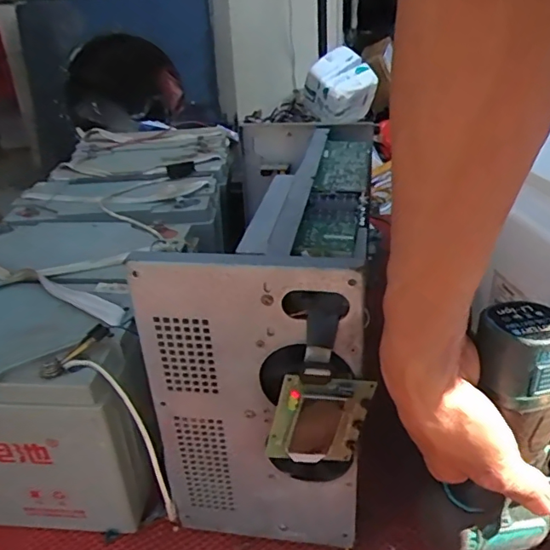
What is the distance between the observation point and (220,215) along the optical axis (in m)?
0.866

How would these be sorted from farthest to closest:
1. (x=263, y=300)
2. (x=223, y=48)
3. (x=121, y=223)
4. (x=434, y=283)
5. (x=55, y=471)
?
(x=223, y=48) → (x=121, y=223) → (x=55, y=471) → (x=263, y=300) → (x=434, y=283)

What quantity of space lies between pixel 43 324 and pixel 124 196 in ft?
1.144

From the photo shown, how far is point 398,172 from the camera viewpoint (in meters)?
0.277

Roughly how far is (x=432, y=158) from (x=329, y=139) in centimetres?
43.1

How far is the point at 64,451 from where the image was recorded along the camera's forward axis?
1.597ft

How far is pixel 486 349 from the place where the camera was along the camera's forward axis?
1.052 ft

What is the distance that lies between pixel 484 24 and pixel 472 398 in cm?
20.4

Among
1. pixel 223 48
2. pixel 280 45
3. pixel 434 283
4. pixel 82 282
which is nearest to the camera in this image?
pixel 434 283

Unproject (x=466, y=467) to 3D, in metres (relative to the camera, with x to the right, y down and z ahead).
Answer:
(0.115, 0.115, 0.309)

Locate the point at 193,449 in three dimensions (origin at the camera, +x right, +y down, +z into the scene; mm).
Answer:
(-75, 162, 480)

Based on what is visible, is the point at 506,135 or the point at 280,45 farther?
the point at 280,45

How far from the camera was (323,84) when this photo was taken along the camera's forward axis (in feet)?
4.548

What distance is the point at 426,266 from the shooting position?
283mm

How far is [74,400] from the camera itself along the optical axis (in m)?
0.454

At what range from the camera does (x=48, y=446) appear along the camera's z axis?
19.11 inches

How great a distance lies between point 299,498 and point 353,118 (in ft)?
3.972

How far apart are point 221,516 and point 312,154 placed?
41.5cm

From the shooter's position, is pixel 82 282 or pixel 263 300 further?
pixel 82 282

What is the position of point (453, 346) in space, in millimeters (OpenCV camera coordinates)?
(106, 43, 308)

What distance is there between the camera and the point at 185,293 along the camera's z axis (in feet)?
1.280

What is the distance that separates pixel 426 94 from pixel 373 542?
454 millimetres

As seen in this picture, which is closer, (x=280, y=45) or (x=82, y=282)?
(x=82, y=282)
